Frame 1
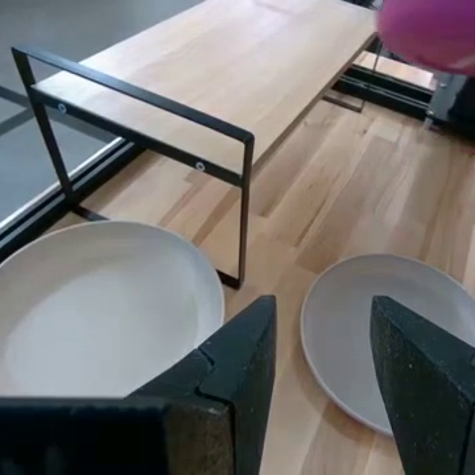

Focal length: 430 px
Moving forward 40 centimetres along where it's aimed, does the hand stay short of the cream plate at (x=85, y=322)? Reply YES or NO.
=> NO.
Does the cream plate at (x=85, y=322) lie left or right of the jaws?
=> Left.
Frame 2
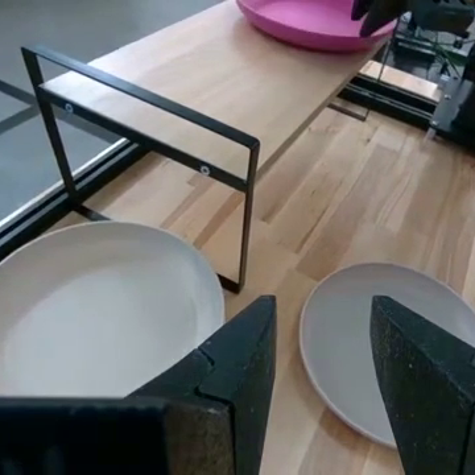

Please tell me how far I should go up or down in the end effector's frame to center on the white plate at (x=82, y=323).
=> Down: 13.8 centimetres.
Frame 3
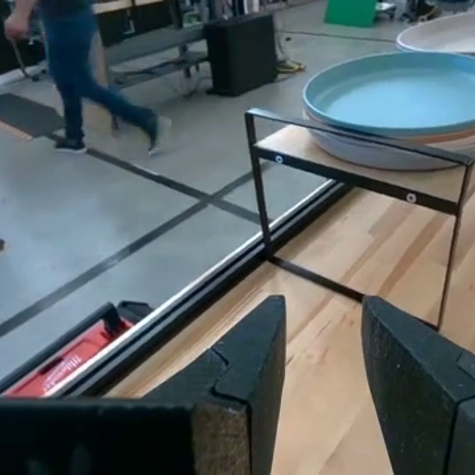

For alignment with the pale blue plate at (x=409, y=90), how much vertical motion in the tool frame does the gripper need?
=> Up: 5.2 centimetres.
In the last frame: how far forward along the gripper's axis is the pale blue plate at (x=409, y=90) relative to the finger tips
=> 34.6 centimetres.
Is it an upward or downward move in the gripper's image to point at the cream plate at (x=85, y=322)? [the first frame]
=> Down.
